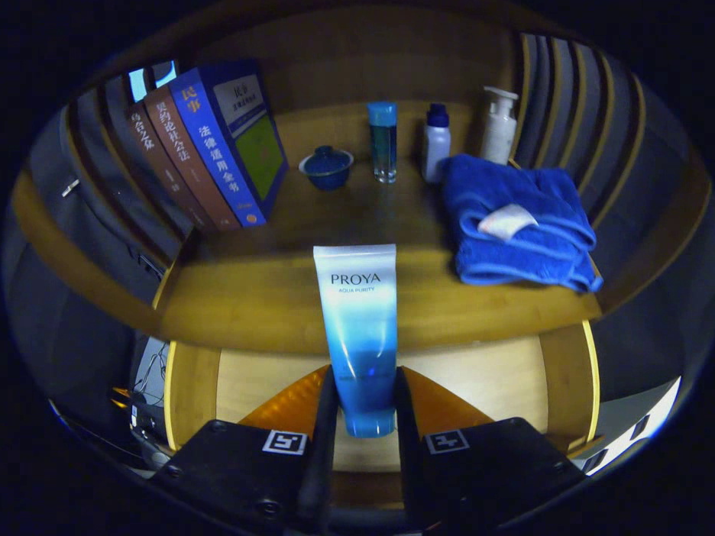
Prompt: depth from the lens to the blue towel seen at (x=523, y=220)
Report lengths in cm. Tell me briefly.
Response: Its depth is about 18.4 centimetres.

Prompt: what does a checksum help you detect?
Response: corrupted or altered data

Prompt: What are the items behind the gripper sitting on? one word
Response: shelf

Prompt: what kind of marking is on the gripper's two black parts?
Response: black-and-white square fiducial tags

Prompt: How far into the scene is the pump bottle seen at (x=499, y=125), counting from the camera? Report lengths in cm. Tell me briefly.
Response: Around 25.0 centimetres.

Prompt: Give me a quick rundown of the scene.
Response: A gripper is holding up a blue and white PROYA tube in front of a wooden shelf. On the shelf are some Chinese books on the left, a small lidded blue pot, a few bottles and a folded blue towel on the right. The area around the shelf is dark and the view has strong fisheye distortion.

